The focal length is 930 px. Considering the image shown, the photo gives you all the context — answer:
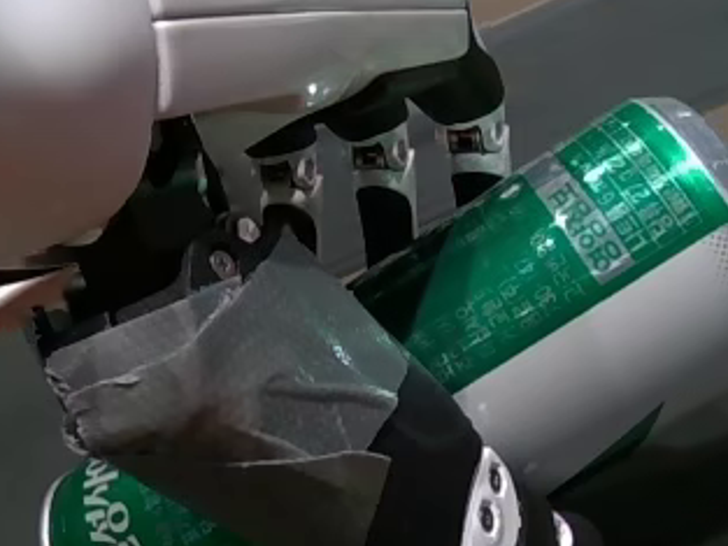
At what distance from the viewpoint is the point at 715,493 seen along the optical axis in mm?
180

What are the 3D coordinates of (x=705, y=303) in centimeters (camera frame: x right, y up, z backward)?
(5.5, -0.5, -14.9)

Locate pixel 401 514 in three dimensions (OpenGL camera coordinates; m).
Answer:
(0.005, -0.033, -0.124)

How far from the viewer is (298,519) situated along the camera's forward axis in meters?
0.121

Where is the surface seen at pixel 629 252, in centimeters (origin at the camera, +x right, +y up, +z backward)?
(4.3, 0.3, -15.1)

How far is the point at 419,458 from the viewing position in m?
0.125

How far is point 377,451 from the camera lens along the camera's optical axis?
0.122m

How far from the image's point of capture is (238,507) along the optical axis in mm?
121

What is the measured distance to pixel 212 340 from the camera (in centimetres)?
11.5

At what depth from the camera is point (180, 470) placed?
11.7cm

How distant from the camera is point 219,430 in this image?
0.377 ft

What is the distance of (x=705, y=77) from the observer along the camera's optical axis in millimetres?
277
